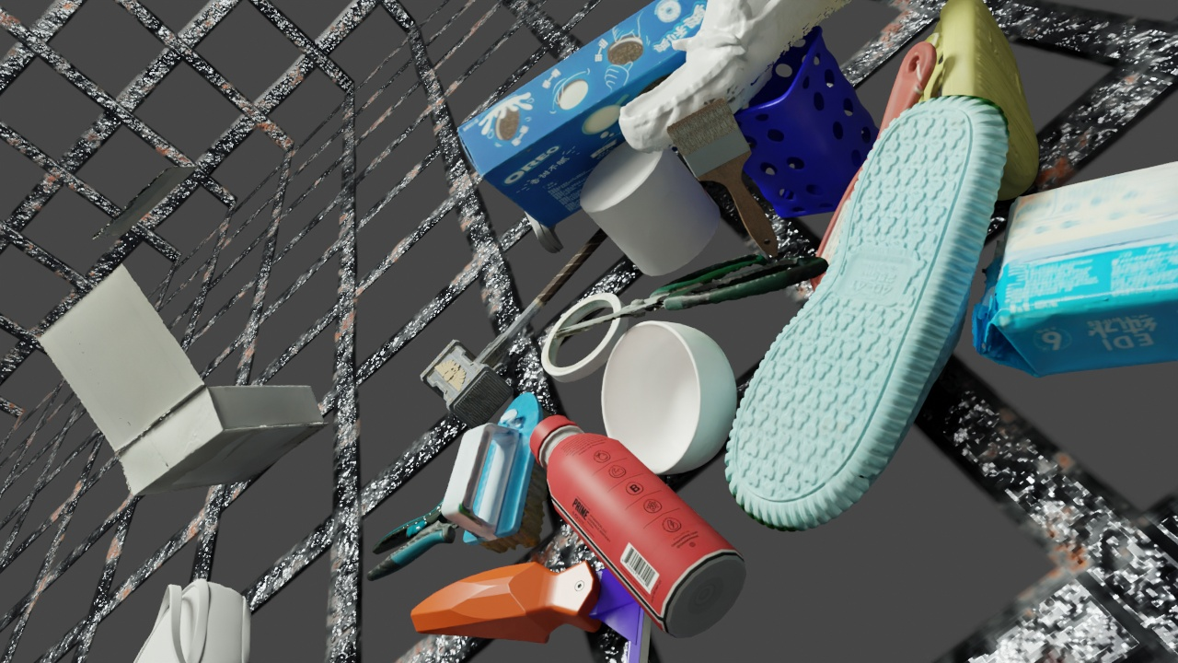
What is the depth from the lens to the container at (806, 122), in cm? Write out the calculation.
Edges: (751, 99), (835, 209)
True span across the line of sight ≈ 10.7 cm
Apparent span = sqrt((835 - 751)^2 + (209 - 99)^2) = 138 px
Focal length ≈ 840 px
Depth = focal length * true span / apparent span = 840 * 10.7 / 138 = 65.1 cm
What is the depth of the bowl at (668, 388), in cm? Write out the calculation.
Edges: (668, 322), (668, 474)
True span across the line of sight ≈ 10.5 cm
Apparent span = 474 - 322 = 152 px
Depth = focal length * true span / apparent span = 840 * 10.5 / 152 = 58.0 cm
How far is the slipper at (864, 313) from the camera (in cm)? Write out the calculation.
Edges: (988, 101), (768, 525)
True span across the line of sight ≈ 28.1 cm
Apparent span = sqrt((988 - 768)^2 + (525 - 101)^2) = 478 px
Depth = focal length * true span / apparent span = 840 * 28.1 / 478 = 49.4 cm
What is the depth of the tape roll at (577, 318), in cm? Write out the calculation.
Edges: (547, 373), (620, 301)
True span across the line of sight ≈ 9.3 cm
Apparent span = sqrt((620 - 547)^2 + (373 - 301)^2) = 103 px
Depth = focal length * true span / apparent span = 840 * 9.3 / 103 = 75.8 cm
